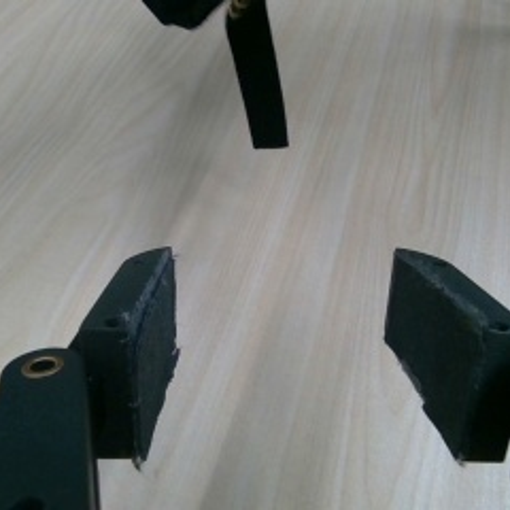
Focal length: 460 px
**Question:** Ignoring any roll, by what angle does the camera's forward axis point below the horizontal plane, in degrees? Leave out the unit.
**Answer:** 55

